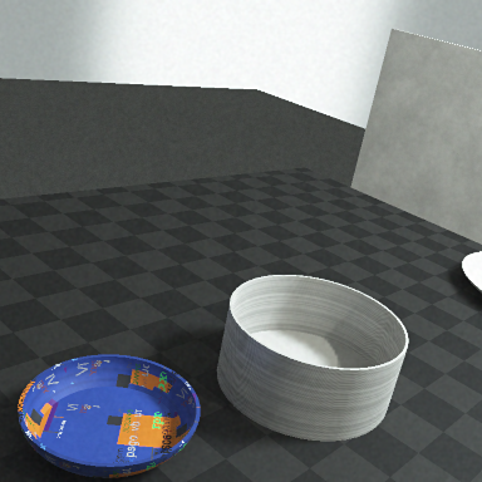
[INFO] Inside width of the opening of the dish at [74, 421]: 9.2 centimeters
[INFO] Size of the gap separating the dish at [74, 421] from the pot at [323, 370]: 3.1 centimeters
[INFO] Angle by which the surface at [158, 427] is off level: 0°
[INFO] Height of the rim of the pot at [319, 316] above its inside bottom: 4.8 centimeters
